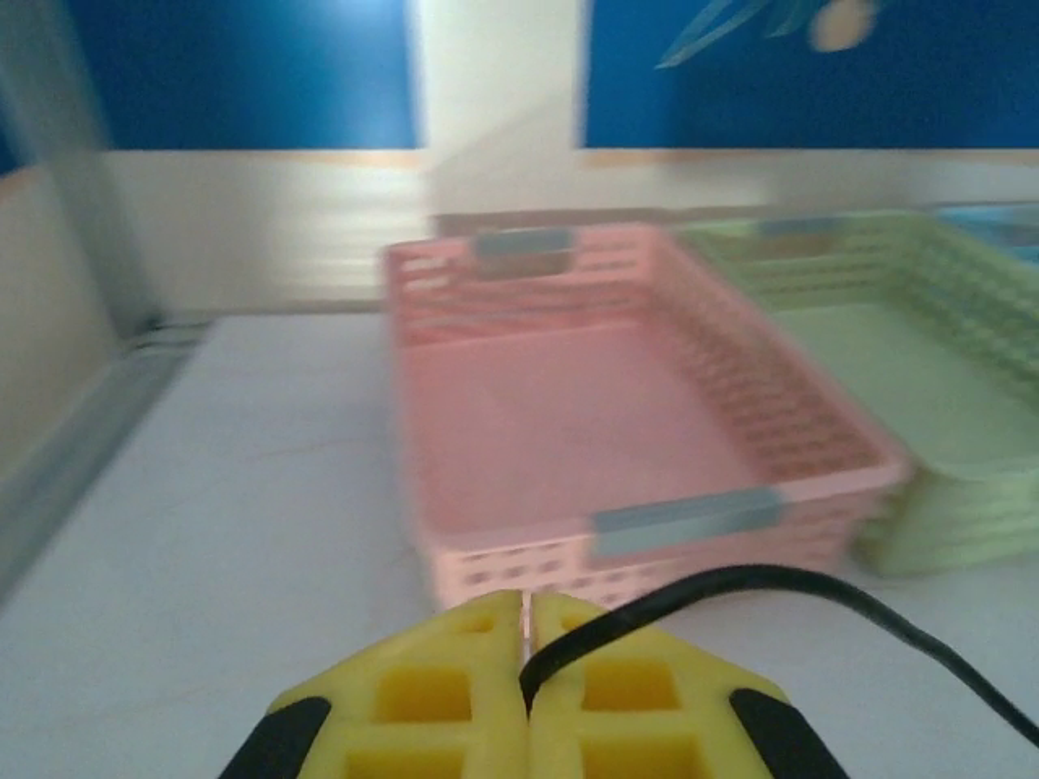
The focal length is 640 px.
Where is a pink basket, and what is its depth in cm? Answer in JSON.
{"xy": [619, 434], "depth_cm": 40.7}
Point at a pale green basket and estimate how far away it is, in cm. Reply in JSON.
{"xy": [914, 312], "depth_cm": 51.8}
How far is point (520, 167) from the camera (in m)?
0.517
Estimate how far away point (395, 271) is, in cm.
44.8
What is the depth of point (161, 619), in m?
0.298
